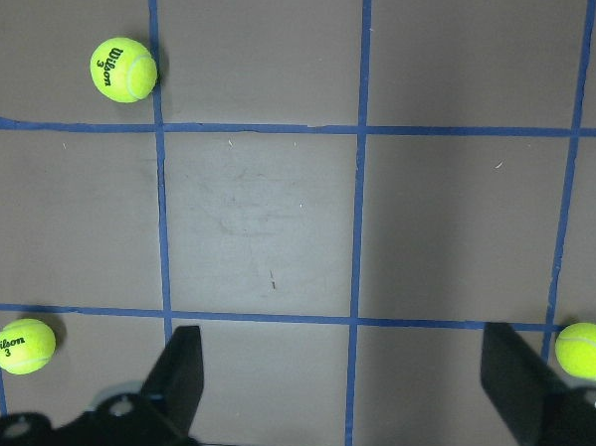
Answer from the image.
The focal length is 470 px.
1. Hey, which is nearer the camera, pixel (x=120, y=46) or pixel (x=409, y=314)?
Pixel (x=120, y=46) sits closer.
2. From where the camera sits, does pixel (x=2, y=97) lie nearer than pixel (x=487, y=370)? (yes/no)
no
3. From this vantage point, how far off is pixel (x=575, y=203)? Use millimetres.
Roughly 536 millimetres.
